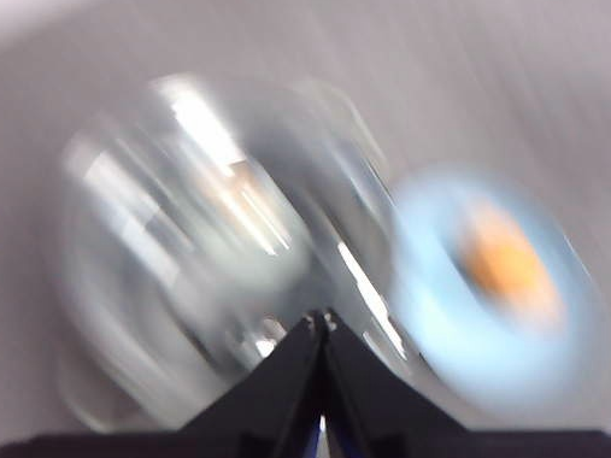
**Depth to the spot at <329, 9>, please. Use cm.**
76.7 cm.

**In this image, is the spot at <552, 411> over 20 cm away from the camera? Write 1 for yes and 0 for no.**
1

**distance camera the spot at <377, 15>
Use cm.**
76.6 cm.

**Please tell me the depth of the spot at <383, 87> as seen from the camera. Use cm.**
70.3 cm.

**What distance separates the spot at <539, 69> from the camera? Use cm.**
72.7 cm.

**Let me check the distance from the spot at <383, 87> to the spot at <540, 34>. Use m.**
0.253 m.

